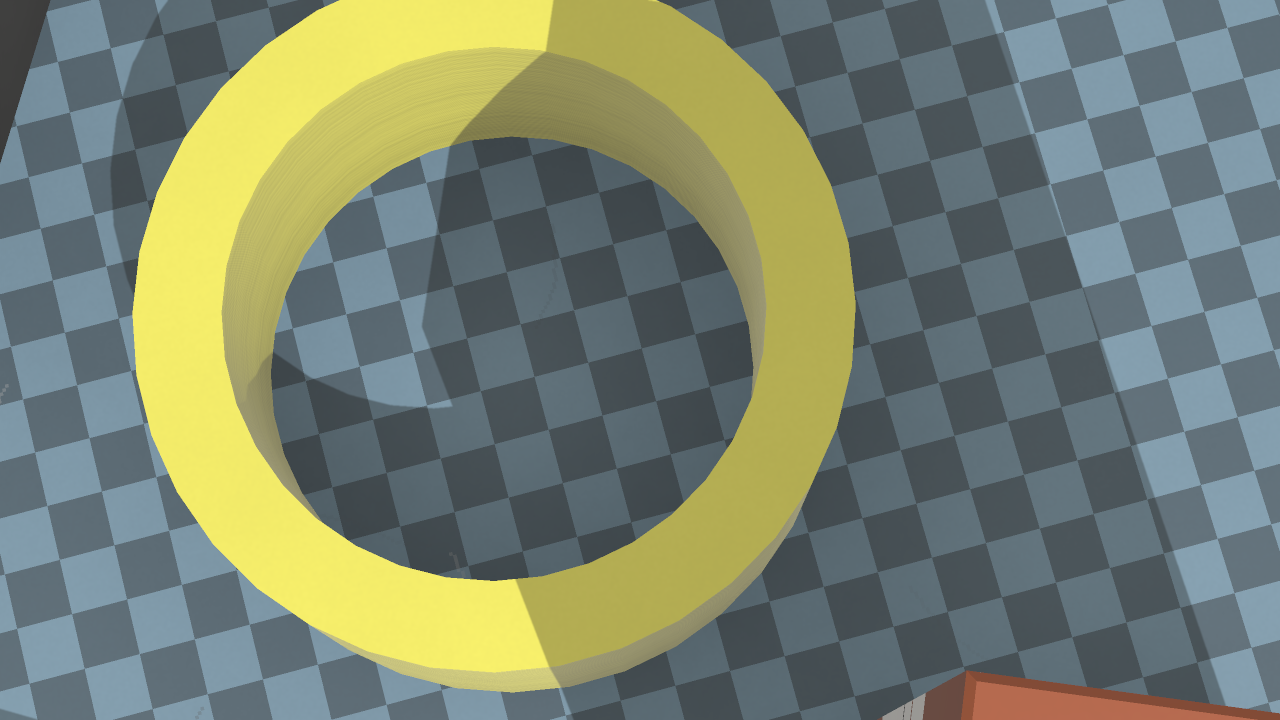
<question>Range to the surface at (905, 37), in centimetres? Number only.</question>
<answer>42.2</answer>
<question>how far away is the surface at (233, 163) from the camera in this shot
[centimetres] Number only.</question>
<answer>36.9</answer>
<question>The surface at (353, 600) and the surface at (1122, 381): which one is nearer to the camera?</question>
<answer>surface at (353, 600)</answer>
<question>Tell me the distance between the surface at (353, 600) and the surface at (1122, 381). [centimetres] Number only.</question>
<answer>13.0</answer>
